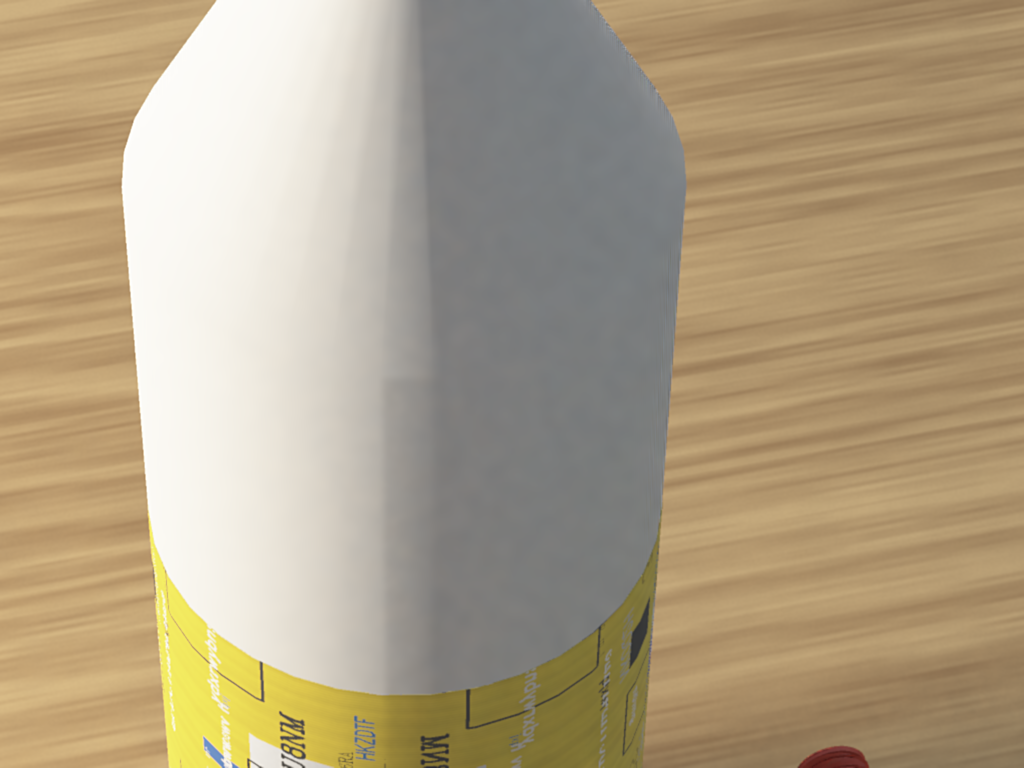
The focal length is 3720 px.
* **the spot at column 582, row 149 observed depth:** 552 millimetres
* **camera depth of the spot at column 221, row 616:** 612 millimetres
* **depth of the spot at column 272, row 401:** 562 millimetres
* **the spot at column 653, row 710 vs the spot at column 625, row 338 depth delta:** 232 millimetres
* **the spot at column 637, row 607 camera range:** 631 millimetres
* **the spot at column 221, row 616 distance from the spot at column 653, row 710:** 207 millimetres
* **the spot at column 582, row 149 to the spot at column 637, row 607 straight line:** 108 millimetres
